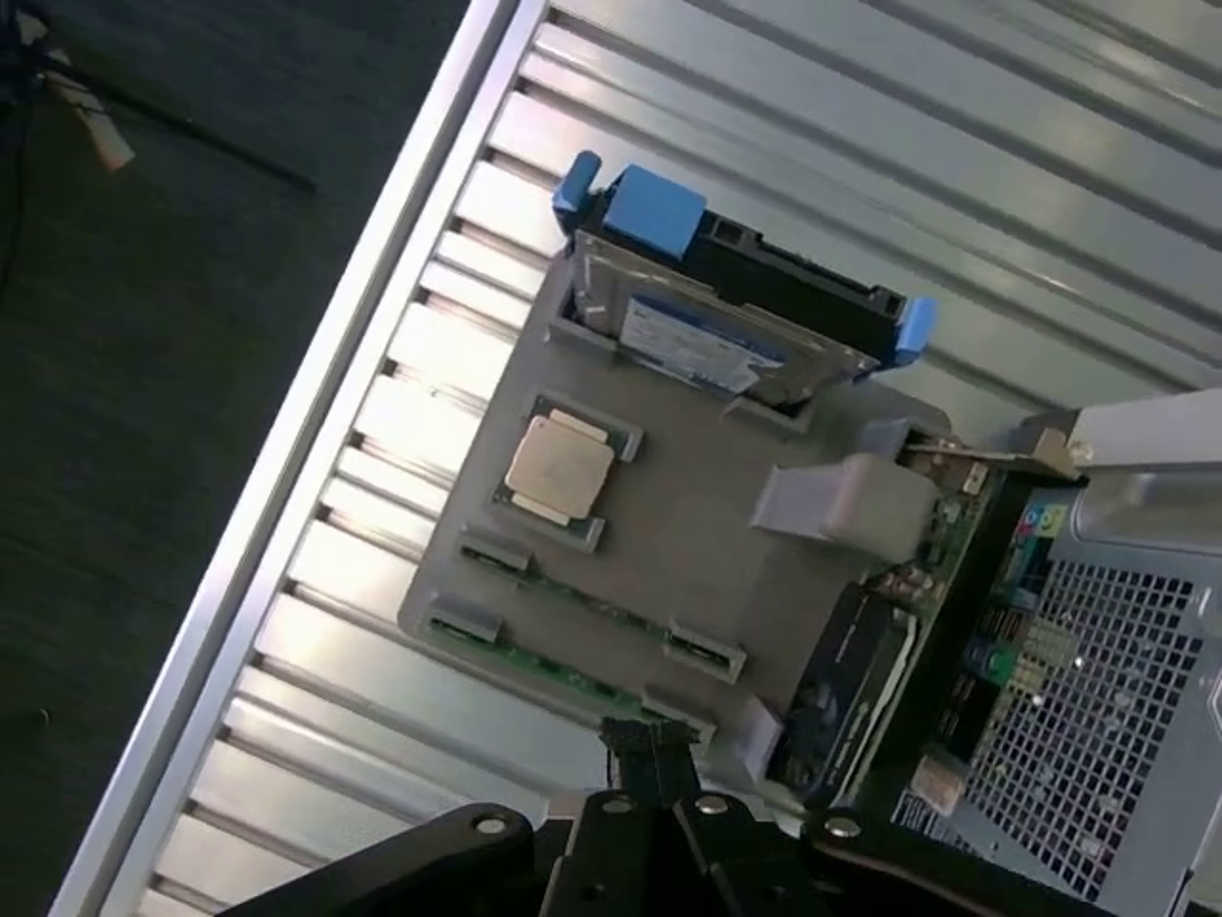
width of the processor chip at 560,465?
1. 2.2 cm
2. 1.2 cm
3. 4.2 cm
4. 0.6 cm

3. 4.2 cm

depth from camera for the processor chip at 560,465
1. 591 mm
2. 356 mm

2. 356 mm

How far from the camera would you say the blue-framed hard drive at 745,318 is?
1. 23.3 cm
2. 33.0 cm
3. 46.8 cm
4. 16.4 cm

1. 23.3 cm

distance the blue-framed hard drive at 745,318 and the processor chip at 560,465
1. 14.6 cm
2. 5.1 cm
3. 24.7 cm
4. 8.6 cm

1. 14.6 cm

